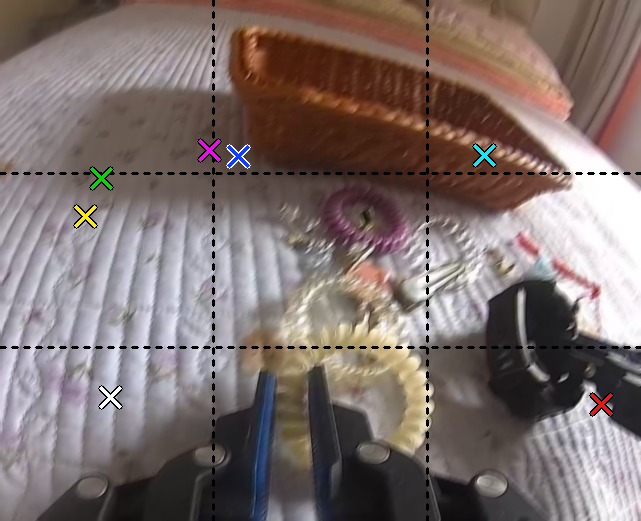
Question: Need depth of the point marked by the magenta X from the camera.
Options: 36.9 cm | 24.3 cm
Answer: 24.3 cm

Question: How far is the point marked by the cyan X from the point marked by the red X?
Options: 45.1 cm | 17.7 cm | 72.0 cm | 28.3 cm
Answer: 17.7 cm

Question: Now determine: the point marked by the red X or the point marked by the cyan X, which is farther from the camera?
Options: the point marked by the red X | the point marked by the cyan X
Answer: the point marked by the cyan X

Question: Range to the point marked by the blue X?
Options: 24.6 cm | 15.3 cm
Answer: 24.6 cm

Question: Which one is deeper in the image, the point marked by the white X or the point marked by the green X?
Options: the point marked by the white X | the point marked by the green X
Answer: the point marked by the green X

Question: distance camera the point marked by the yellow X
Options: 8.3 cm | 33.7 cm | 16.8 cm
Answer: 16.8 cm

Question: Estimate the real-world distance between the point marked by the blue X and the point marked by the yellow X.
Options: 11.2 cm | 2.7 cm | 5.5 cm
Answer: 11.2 cm

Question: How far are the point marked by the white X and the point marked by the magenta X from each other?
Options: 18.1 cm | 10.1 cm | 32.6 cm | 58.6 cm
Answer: 18.1 cm

